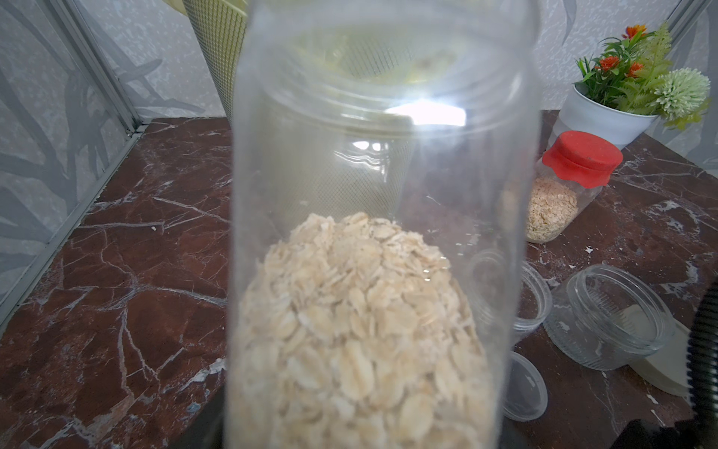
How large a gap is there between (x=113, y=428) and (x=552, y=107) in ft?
3.266

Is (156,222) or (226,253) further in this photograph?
(156,222)

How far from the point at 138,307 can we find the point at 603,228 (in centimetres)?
63.8

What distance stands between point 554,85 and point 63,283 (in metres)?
0.999

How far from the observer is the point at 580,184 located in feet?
0.932

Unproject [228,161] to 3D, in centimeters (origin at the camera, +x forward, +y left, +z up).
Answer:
(44.2, 22.7, 10.2)

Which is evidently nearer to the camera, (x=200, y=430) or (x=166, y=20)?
(x=200, y=430)

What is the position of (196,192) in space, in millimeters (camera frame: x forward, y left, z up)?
(390, 249, 45)

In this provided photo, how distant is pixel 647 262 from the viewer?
355mm

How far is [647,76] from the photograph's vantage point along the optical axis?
37.2 centimetres

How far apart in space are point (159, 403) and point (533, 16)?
2.627 feet

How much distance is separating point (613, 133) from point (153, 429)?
0.690 m

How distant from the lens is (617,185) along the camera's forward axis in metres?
0.467

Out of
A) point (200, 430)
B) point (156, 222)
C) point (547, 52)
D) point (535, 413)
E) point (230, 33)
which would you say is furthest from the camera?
point (547, 52)

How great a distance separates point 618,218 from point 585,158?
233 millimetres

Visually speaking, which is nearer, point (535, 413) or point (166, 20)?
point (535, 413)

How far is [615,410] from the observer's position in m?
0.239

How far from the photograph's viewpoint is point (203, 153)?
1.477 ft

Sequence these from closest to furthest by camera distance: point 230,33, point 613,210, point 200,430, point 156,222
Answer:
point 200,430 < point 230,33 < point 156,222 < point 613,210

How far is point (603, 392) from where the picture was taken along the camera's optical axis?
0.815ft

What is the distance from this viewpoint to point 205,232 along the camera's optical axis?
342 mm

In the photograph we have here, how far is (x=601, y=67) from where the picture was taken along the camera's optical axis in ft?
1.350

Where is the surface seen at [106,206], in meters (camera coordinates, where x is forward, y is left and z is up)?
(0.360, 0.360, 0.022)
